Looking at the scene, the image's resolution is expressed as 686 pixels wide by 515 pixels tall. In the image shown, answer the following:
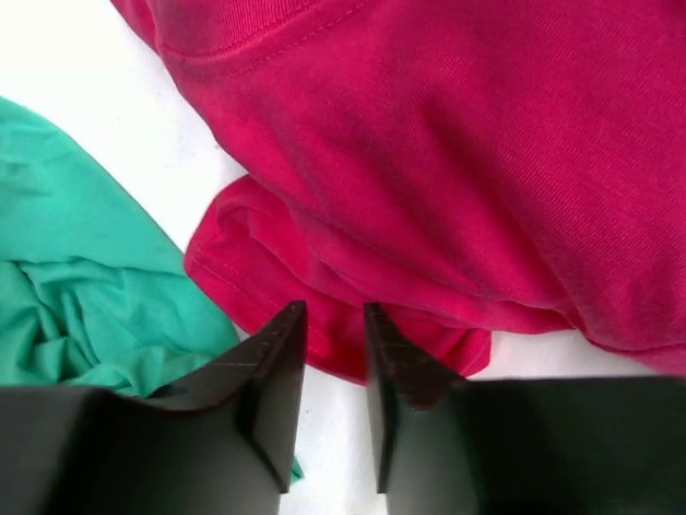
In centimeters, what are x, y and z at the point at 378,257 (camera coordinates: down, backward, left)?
(0.0, -12.9, -1.1)

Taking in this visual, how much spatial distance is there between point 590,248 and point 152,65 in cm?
20.9

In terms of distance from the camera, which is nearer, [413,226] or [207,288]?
[413,226]

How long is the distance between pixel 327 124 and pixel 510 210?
0.152 feet

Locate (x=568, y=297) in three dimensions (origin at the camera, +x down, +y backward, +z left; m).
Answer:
(0.010, -0.101, -0.054)

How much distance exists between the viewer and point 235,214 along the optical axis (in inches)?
6.80

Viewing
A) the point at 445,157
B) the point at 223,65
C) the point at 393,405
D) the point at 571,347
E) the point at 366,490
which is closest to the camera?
the point at 393,405

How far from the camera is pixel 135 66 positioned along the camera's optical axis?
0.212m

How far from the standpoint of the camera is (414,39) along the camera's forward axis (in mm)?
87

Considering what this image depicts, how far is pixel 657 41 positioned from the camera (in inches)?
2.87

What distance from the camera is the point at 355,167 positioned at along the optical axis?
10.4cm

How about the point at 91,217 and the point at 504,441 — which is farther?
the point at 91,217

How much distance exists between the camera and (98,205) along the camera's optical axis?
0.749ft

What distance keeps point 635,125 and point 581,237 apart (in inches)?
0.86

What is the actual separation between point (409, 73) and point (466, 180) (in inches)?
1.01

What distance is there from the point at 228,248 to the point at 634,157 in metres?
0.149

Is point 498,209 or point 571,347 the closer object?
point 498,209

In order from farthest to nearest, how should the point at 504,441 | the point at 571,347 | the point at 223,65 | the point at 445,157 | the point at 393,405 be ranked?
1. the point at 571,347
2. the point at 223,65
3. the point at 445,157
4. the point at 393,405
5. the point at 504,441

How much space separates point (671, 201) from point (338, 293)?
0.333 ft

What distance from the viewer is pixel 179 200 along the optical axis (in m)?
0.211

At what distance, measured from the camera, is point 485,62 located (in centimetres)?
8.2

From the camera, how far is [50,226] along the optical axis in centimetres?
24.0

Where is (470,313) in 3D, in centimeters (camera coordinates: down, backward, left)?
(1.7, -12.8, -3.8)
